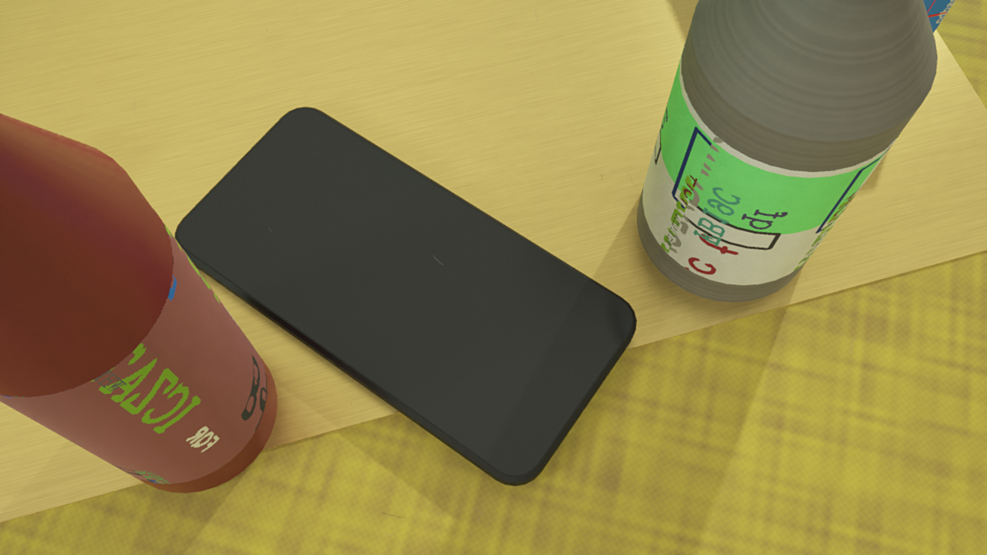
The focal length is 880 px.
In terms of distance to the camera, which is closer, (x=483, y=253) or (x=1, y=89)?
(x=483, y=253)

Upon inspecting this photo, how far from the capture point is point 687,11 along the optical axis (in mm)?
367

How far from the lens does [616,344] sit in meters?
0.296

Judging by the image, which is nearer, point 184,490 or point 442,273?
point 184,490

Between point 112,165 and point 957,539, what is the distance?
26.7 cm

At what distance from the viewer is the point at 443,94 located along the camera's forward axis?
34.9 centimetres

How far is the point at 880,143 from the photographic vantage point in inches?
8.91

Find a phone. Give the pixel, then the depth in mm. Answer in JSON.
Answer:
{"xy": [411, 291], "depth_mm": 304}

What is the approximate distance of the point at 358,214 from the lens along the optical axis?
0.317 metres

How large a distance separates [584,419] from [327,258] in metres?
0.106

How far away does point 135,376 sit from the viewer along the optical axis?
0.656ft

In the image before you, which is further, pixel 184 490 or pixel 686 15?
pixel 686 15

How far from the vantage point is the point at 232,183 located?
0.323 m

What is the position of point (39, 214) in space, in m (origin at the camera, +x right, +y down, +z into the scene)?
(-0.084, -0.012, 0.161)

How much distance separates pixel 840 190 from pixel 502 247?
0.116 metres

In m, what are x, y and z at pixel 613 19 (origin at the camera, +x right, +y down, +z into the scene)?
(0.050, -0.107, 0.365)

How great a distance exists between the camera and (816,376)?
0.300 meters

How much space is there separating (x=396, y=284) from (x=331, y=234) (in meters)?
0.031
